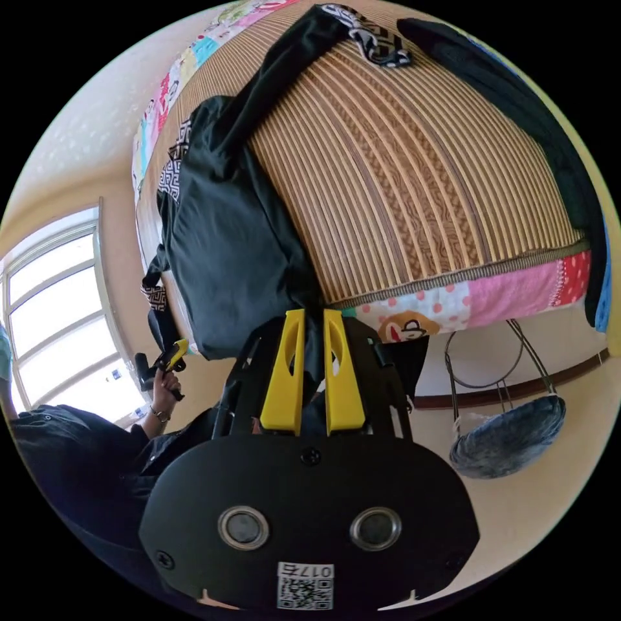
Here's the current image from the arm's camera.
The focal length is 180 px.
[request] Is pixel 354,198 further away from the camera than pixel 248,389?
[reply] yes
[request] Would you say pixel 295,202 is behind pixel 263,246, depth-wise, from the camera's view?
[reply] no
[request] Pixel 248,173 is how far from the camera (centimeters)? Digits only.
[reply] 18.7
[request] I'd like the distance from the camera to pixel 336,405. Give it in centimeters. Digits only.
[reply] 6.5
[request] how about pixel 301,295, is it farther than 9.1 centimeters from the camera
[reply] yes
